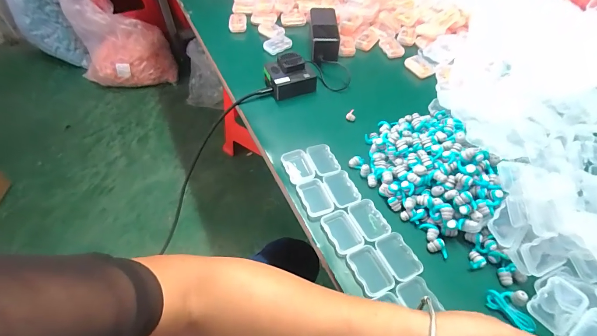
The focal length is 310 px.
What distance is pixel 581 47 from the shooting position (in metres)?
0.586

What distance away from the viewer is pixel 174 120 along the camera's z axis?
63.65 inches

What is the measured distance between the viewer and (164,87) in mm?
1775

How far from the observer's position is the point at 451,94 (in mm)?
532

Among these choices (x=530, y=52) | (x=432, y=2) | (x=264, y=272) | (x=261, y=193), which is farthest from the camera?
(x=261, y=193)

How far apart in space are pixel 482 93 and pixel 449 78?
0.064 metres

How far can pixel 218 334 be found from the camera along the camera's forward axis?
0.260 m

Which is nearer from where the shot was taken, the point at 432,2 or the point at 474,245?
the point at 474,245

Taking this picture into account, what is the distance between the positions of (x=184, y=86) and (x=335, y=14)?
133.2cm

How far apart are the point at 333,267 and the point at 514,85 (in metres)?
0.460

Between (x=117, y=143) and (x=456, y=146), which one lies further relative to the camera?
(x=117, y=143)

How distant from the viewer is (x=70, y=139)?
1.554 m

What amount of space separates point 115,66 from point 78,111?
0.347 m

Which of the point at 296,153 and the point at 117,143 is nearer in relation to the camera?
the point at 296,153

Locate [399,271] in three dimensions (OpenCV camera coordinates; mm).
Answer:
(117, 120, 365)

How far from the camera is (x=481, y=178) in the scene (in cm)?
38.3

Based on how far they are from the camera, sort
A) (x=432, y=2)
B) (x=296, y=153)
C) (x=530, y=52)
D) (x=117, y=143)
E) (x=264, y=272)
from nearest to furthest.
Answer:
(x=264, y=272), (x=296, y=153), (x=530, y=52), (x=432, y=2), (x=117, y=143)

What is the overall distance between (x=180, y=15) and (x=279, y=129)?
187.0 cm

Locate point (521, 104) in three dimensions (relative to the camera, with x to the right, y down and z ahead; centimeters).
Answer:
(36.1, -10.2, 50.7)

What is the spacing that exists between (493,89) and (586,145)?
0.155 meters

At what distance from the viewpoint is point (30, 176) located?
4.665ft

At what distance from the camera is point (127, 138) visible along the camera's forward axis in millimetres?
1521

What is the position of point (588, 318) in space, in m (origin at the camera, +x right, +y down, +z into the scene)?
(0.293, 0.152, 0.316)
